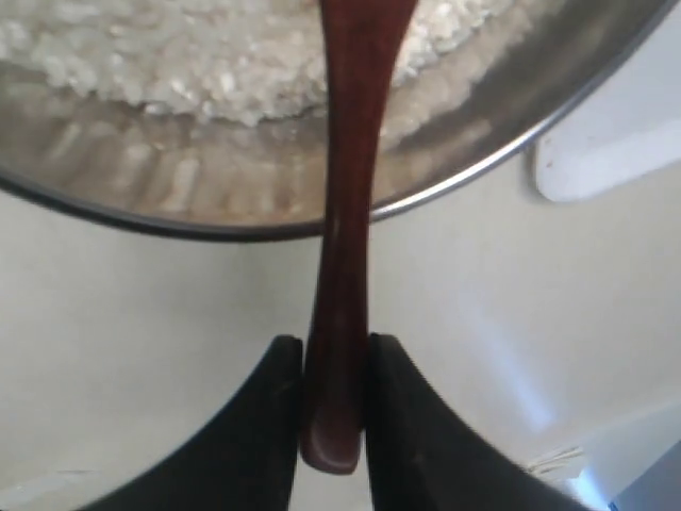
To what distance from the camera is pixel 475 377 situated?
37.7cm

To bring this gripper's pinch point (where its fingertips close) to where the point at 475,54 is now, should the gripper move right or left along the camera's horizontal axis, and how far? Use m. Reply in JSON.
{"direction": "right", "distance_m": 0.031}

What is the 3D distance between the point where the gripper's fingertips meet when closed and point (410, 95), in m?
0.066

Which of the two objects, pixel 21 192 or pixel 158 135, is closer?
pixel 21 192

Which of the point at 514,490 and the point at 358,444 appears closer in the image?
the point at 514,490

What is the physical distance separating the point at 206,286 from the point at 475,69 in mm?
142

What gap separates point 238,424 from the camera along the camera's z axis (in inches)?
3.12

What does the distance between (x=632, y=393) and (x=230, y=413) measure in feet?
1.855

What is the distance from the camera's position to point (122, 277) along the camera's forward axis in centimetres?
19.7

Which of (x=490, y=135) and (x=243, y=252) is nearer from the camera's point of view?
(x=490, y=135)

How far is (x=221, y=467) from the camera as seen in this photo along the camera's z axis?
0.222 ft

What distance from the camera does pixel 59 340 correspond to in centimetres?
21.1

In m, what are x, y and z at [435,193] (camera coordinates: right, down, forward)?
(0.021, -0.009, 0.112)

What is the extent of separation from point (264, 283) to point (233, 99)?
127mm

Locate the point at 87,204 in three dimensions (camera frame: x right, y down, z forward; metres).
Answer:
(-0.041, -0.005, 0.087)

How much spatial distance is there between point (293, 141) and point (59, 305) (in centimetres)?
13.0

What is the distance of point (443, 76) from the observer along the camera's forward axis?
121mm

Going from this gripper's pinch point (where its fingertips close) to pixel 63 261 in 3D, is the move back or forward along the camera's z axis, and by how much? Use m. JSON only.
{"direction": "forward", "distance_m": 0.062}

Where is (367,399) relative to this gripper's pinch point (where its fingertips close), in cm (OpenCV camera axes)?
(0.6, 0.2, -1.4)

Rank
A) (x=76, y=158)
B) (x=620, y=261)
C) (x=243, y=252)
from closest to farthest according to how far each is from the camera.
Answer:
(x=76, y=158), (x=243, y=252), (x=620, y=261)

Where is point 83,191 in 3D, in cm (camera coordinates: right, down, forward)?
(-4.2, -0.7, 8.8)

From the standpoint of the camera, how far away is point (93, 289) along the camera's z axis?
196mm

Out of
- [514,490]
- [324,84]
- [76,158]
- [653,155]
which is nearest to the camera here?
[514,490]

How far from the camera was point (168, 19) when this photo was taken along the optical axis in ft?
0.303

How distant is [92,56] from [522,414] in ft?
1.571

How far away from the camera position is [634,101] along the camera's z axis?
0.213 m
